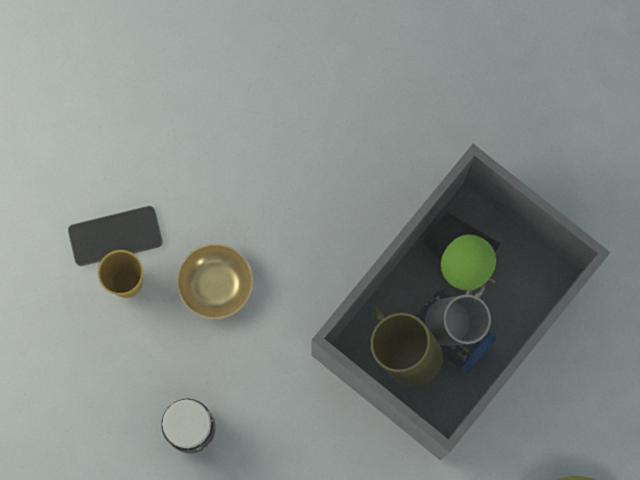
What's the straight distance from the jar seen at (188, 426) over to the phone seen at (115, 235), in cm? 35
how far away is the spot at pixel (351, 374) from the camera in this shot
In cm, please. 300
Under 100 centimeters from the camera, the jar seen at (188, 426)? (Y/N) N.
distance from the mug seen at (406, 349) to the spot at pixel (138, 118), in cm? 58
